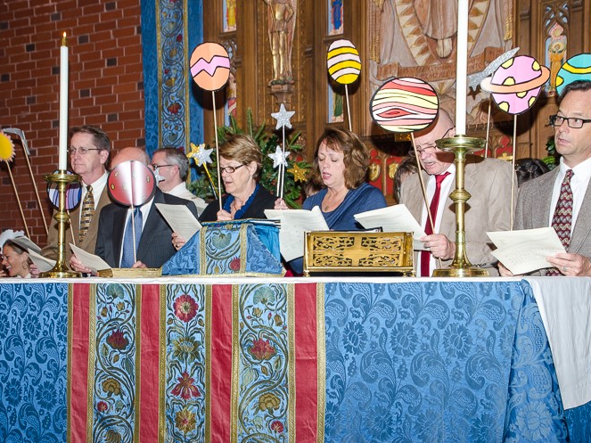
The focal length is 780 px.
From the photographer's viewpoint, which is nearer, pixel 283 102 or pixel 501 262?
pixel 501 262

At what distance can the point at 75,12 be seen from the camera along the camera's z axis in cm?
696

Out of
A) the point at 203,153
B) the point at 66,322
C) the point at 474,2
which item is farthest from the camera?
the point at 474,2

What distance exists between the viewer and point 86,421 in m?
2.65

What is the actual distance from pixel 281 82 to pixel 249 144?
2353mm

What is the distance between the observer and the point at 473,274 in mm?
2425

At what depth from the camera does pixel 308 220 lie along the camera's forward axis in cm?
265

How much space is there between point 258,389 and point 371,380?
0.36 m

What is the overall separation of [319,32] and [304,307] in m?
4.00

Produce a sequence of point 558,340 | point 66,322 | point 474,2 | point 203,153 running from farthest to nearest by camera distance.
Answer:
point 474,2, point 203,153, point 66,322, point 558,340

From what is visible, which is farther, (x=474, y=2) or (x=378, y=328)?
(x=474, y=2)

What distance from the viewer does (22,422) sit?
109 inches

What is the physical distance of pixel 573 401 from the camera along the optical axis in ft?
7.57

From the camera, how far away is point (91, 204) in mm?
4658

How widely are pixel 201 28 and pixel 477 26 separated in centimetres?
229

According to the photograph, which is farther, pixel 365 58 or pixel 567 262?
pixel 365 58

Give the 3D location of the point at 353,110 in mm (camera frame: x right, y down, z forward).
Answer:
(436, -832, 5876)

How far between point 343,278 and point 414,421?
0.46m

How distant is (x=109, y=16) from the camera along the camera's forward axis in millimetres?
6782

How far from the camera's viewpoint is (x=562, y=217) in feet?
10.1

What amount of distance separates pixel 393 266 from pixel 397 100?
76 centimetres

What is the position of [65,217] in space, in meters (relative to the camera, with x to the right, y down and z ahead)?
(-0.93, -0.02, 3.17)

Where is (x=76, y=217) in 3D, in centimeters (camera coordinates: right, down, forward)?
(-133, -2, 474)
